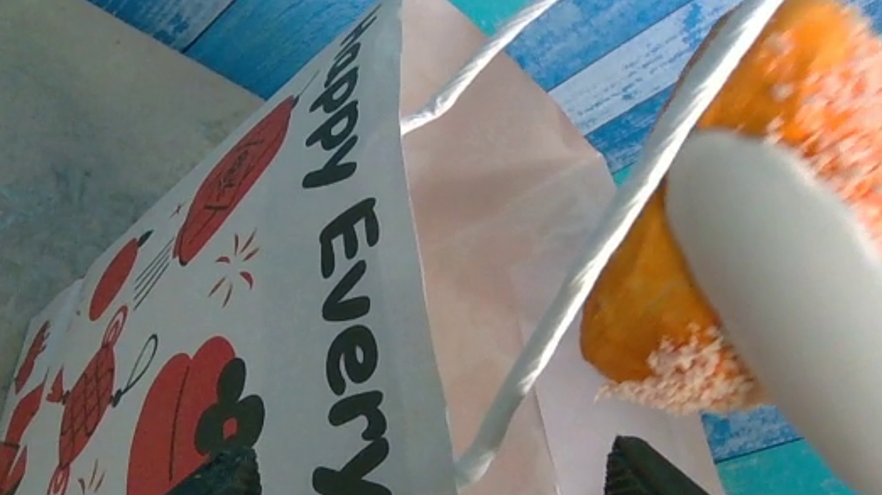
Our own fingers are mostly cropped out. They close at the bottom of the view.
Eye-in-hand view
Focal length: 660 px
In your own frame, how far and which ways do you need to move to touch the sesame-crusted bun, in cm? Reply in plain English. Roughly 6.9 cm to the right, 4.5 cm up and 4.7 cm forward.
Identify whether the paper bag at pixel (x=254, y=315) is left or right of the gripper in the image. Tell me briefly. From what I can see, left.
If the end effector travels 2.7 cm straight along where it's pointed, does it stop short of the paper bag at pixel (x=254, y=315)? yes
